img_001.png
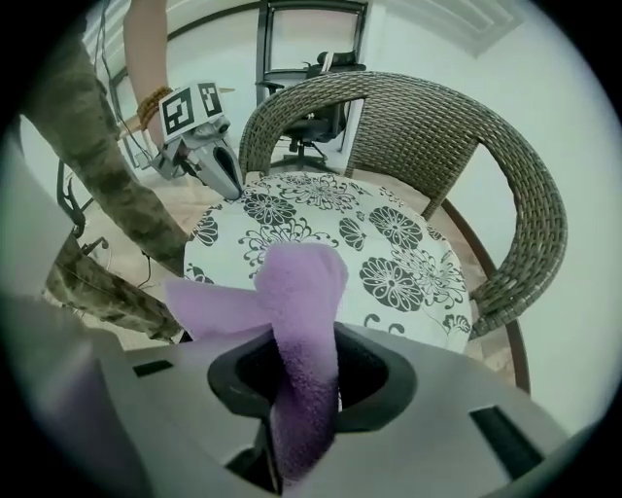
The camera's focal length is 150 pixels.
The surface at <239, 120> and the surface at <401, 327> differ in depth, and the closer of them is the surface at <401, 327>.
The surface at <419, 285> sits 0.15 meters from the camera.
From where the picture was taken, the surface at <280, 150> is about 1.39 meters away.
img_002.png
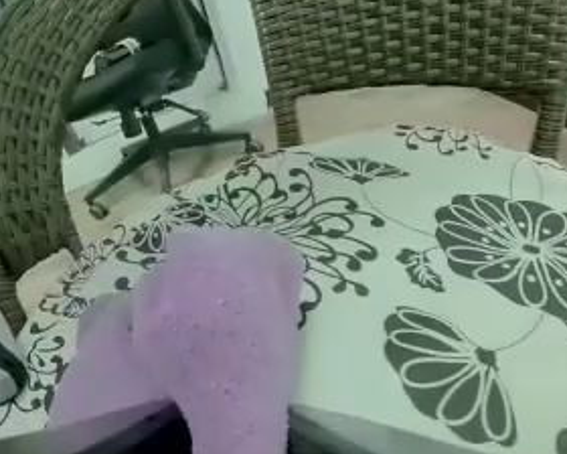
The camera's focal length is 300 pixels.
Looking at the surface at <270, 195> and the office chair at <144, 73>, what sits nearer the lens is the surface at <270, 195>.
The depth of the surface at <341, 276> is 0.15 meters.
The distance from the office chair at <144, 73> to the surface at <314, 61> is 0.65 meters.
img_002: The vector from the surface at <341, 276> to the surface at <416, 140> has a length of 0.14 meters.
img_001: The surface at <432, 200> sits 0.26 meters from the camera.
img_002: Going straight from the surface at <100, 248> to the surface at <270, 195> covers 0.12 meters.
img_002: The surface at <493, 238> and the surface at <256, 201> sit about 0.15 meters from each other.
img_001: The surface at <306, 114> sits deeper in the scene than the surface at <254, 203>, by 0.05 meters.
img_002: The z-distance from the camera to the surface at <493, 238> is 0.15 meters.
